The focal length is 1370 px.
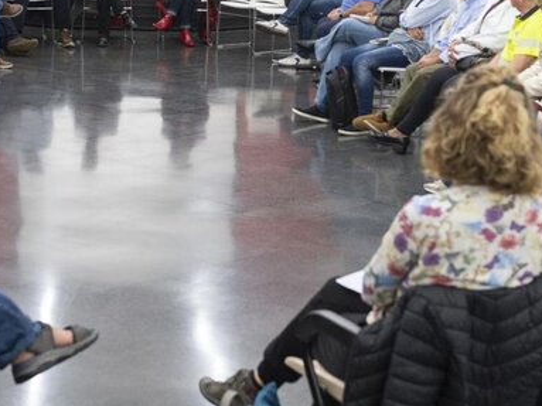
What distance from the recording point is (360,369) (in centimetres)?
309

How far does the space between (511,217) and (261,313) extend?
232cm

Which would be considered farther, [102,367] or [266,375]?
[102,367]

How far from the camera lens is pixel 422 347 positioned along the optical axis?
3054mm

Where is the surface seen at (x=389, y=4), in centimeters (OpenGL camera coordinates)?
(84, 141, -974)

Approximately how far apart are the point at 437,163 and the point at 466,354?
0.44 metres

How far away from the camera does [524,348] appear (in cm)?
311

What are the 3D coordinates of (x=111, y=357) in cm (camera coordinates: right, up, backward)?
(-56, -54, -481)

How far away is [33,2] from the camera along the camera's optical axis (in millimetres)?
12741

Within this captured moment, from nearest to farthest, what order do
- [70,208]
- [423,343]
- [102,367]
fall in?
[423,343] → [102,367] → [70,208]

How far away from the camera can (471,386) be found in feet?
10.1

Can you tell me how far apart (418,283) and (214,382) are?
115 centimetres

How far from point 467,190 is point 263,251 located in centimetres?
310

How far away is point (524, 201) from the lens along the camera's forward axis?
3165 millimetres

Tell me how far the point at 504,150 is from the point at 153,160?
16.6ft

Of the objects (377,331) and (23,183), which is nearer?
(377,331)

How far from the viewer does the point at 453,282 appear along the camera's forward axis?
3092 mm

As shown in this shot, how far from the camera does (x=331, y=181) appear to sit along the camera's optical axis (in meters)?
7.66

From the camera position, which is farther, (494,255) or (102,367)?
(102,367)

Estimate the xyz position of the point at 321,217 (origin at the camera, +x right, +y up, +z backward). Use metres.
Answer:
(0.25, -0.07, -6.87)

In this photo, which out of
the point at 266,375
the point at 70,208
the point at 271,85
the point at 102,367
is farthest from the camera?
the point at 271,85

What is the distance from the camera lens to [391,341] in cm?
308

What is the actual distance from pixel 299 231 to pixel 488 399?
3504 millimetres
